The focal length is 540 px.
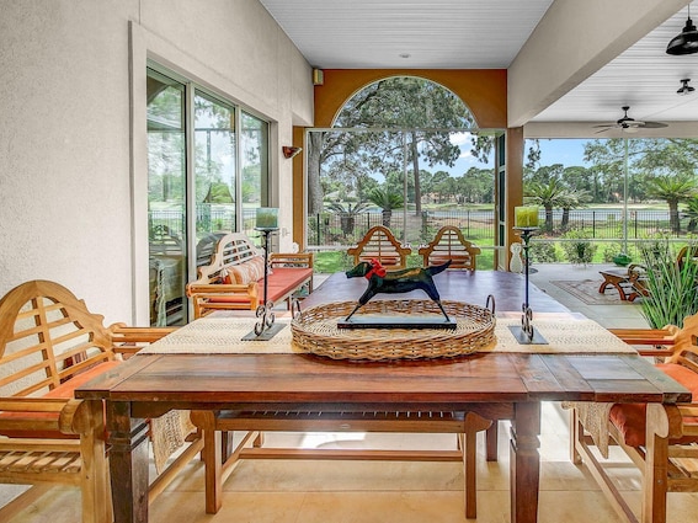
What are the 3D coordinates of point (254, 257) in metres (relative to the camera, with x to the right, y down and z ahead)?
(-0.82, -0.03, 4.74)

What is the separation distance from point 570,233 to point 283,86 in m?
5.70

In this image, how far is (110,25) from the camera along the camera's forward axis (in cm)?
270

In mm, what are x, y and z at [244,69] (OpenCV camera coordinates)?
(-890, -1636, 4636)

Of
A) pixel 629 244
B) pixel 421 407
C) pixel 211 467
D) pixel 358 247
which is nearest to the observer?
pixel 421 407

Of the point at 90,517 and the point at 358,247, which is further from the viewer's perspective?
the point at 358,247

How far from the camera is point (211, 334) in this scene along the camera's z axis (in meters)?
1.92

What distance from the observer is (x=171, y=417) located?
1.78m

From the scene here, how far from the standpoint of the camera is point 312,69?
23.4 ft

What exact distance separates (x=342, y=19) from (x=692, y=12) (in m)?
3.14

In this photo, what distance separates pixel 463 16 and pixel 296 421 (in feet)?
15.9

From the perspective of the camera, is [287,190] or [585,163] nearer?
[287,190]

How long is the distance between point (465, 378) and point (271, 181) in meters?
4.90

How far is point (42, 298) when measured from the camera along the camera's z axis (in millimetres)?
2087

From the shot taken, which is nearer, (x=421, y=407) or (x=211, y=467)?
(x=421, y=407)

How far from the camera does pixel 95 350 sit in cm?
258

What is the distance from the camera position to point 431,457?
84.7 inches

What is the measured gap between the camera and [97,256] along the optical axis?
8.59 feet

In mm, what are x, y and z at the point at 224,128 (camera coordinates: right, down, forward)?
(-1052, -1127, 4617)

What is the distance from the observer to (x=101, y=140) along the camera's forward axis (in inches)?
104

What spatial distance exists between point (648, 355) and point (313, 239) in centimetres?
568

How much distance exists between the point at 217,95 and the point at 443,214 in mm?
4094

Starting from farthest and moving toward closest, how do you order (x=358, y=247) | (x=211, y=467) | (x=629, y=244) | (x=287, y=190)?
(x=629, y=244)
(x=287, y=190)
(x=358, y=247)
(x=211, y=467)
